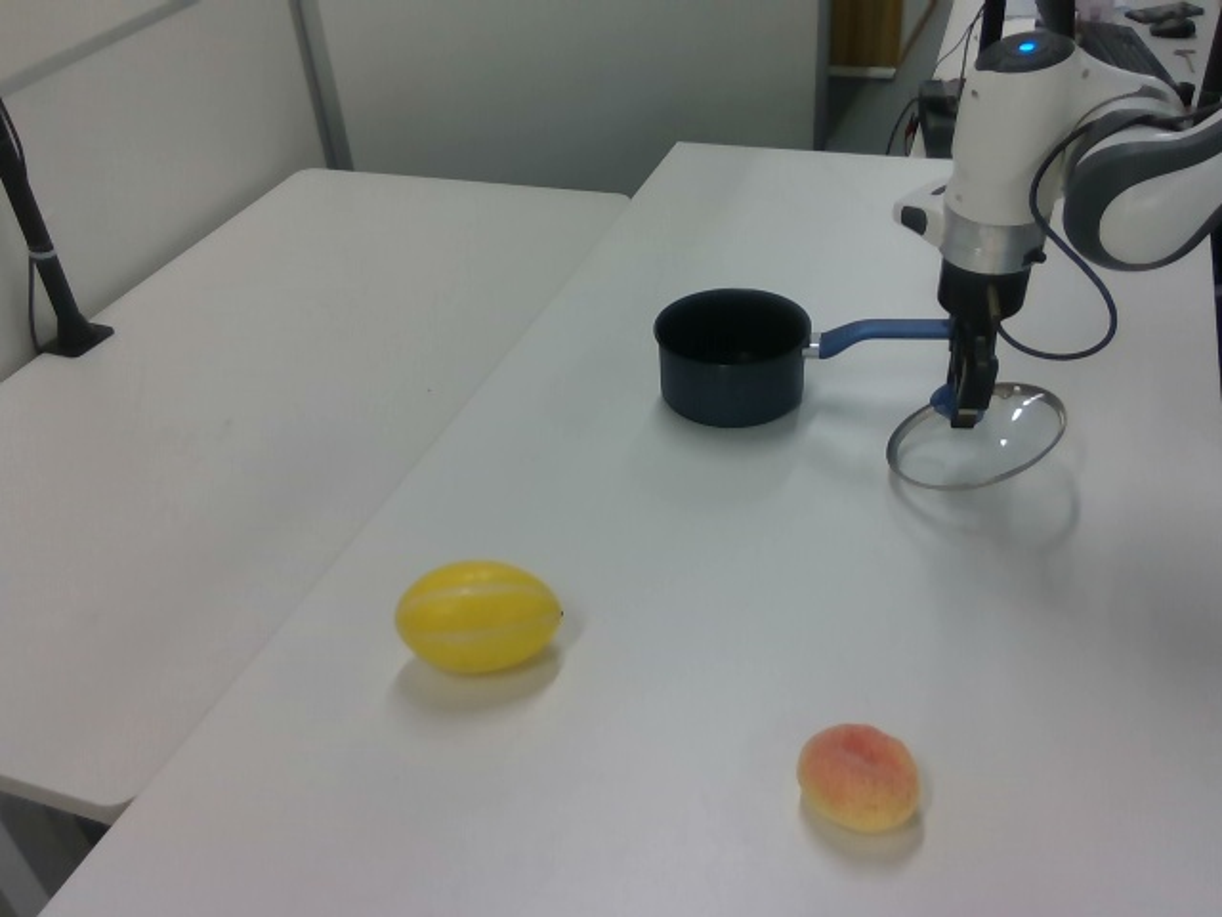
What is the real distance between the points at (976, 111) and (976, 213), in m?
0.084
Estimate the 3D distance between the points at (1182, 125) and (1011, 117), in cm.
12.2
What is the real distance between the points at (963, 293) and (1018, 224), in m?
0.082
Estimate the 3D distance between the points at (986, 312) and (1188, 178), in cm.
22.4
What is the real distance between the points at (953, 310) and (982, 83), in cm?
20.8
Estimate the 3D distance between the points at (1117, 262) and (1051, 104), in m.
0.131
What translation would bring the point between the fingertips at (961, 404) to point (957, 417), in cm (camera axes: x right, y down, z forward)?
-1.4, 1.4, -3.4
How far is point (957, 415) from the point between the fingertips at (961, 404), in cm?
4.0
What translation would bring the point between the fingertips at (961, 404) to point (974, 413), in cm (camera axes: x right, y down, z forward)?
-0.2, 1.1, -4.9
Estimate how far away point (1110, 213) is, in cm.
82.9
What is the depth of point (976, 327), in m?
1.020
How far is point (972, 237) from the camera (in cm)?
95.9
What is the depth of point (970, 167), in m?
0.924
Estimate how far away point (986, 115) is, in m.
0.892
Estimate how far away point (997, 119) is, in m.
0.887
